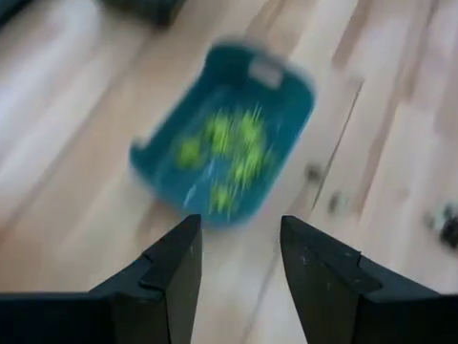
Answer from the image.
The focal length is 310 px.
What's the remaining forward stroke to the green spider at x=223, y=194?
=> 15.5 centimeters.
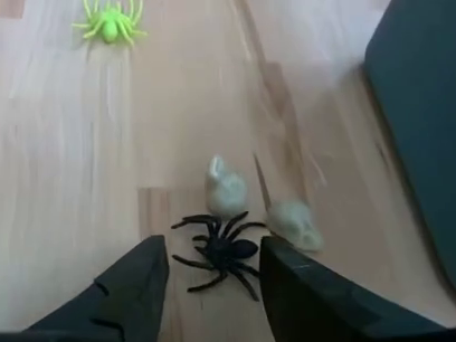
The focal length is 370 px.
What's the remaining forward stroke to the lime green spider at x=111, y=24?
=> 5.6 centimeters.
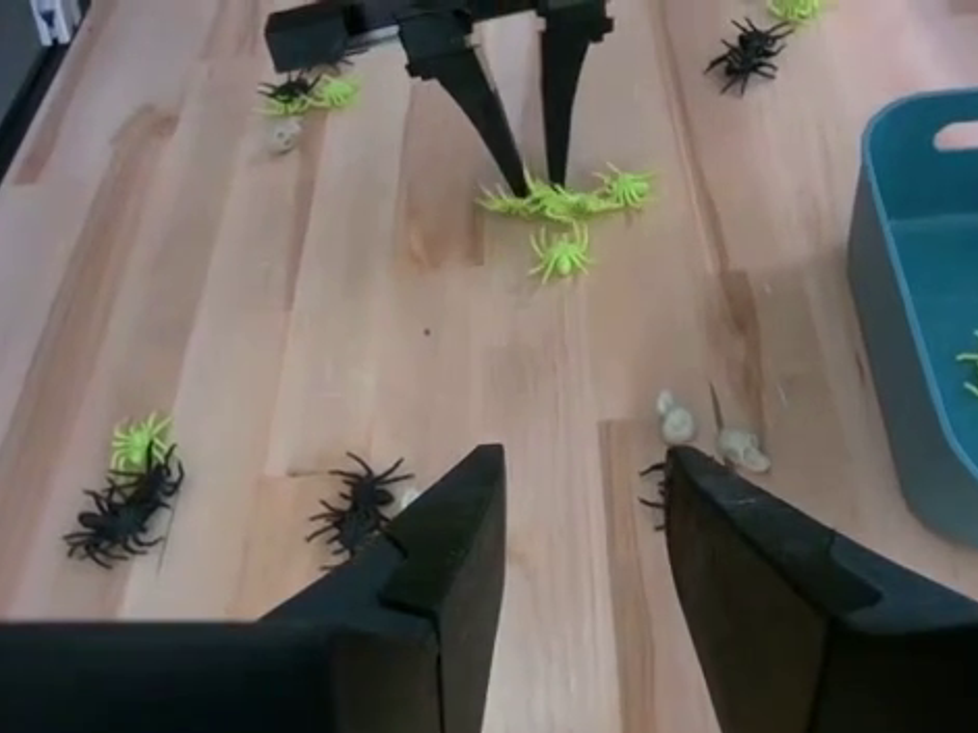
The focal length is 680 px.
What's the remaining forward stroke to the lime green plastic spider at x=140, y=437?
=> 15.0 centimeters.
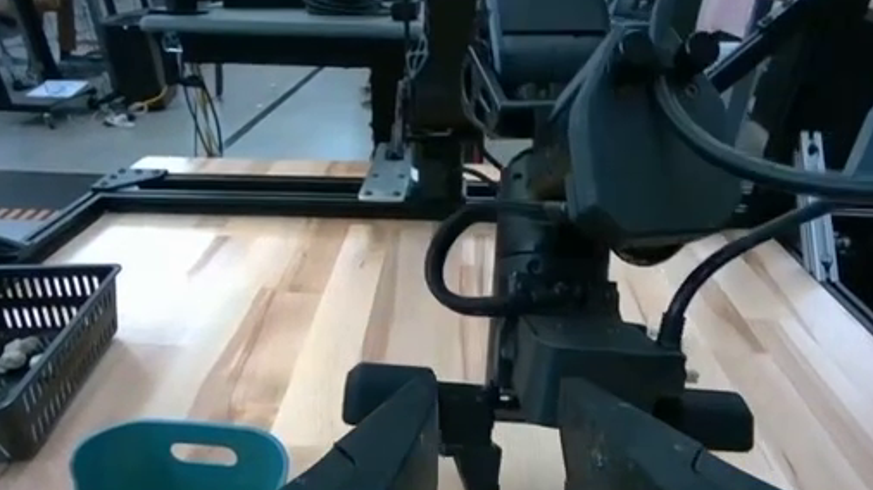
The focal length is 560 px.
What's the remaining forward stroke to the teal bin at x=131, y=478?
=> 13.1 centimeters.
